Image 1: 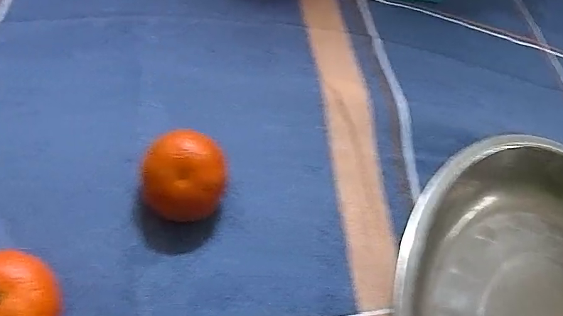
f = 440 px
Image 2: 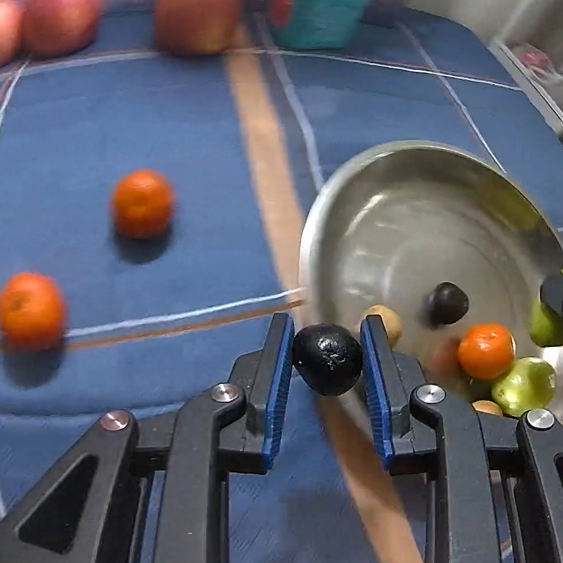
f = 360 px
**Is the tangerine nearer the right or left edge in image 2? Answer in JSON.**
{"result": "right"}

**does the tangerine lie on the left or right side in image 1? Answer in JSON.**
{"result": "left"}

